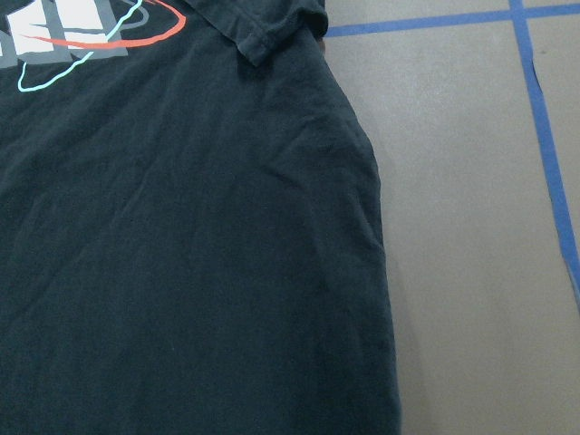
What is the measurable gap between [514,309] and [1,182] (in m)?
0.38

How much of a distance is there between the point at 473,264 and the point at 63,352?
0.905 feet

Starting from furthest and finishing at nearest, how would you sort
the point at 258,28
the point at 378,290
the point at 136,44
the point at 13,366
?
the point at 136,44
the point at 258,28
the point at 13,366
the point at 378,290

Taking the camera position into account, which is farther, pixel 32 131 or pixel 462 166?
pixel 32 131

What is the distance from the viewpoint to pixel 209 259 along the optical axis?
290mm

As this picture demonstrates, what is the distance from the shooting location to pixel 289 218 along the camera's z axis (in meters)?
0.29

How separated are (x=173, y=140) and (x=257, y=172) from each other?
0.07 metres

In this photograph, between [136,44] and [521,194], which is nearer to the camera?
[521,194]

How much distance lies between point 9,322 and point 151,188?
0.14 m

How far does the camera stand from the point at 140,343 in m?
0.28

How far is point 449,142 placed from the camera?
0.974 feet

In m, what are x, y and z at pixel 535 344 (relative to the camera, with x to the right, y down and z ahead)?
(0.145, 0.076, 0.248)

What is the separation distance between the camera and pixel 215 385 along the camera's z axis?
0.857ft

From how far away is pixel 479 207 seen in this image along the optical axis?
279mm

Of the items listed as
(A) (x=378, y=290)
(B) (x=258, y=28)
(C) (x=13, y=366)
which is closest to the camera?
(A) (x=378, y=290)

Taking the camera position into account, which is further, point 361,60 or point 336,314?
point 361,60

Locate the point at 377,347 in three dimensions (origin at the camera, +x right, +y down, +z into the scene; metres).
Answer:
(0.051, 0.078, 0.248)

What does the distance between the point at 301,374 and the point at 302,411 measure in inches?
0.81

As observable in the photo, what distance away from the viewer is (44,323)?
0.29 metres

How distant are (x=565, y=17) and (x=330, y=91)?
0.19 m

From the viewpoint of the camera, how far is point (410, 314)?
0.862 ft

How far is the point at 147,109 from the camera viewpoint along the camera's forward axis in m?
0.34

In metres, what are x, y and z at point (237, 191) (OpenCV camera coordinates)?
(-0.039, -0.018, 0.304)
